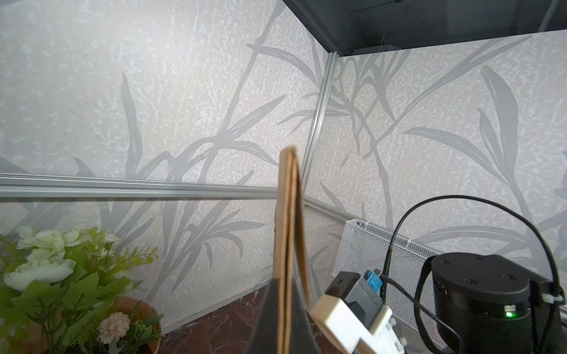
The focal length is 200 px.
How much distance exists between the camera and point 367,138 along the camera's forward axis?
0.74 meters

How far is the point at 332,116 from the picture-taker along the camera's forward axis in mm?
837

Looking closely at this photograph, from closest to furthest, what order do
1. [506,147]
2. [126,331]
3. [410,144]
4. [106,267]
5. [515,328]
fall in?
[515,328] < [106,267] < [126,331] < [506,147] < [410,144]

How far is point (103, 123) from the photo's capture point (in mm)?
382

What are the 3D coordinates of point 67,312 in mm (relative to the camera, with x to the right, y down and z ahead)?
(-313, 187, 288)

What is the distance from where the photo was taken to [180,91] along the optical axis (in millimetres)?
467

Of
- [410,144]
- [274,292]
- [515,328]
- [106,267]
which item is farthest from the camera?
[410,144]

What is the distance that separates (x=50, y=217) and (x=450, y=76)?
1015 millimetres

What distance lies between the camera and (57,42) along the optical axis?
1.044 ft

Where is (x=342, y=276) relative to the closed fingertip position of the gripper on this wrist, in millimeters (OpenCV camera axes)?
(52, 31, 77)

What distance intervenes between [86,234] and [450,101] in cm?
90.5

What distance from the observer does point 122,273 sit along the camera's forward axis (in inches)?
12.60

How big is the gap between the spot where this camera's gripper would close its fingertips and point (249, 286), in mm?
807

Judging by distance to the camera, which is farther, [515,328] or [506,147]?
[506,147]

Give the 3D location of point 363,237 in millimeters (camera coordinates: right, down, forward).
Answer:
(282, 199, 685)

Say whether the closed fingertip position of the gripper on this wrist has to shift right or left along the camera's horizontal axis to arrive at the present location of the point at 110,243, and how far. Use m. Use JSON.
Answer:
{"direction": "left", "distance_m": 0.281}

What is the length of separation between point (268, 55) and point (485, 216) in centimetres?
74.2

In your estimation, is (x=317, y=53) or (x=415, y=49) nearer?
(x=415, y=49)

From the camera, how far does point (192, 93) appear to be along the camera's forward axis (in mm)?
487

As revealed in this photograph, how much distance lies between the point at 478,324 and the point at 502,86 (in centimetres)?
66.4

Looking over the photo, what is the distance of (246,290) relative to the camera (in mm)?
785

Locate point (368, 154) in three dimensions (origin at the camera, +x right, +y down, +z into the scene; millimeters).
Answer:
(318, -75, 732)

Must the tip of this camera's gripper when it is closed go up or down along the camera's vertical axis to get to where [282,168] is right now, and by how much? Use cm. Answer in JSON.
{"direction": "up", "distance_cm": 5.4}

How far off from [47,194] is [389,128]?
866 millimetres

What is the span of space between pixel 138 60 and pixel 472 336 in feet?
1.95

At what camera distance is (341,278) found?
17.0 cm

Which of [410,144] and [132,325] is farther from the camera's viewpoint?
[410,144]
